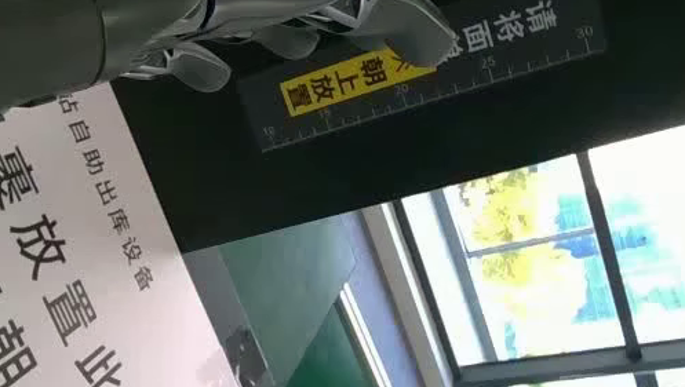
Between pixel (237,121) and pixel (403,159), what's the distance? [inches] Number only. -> 3.8
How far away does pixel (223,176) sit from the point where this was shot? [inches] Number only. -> 13.8
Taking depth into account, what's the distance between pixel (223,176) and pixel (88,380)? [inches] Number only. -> 5.3
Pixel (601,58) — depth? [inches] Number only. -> 10.8
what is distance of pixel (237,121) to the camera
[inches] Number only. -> 13.2
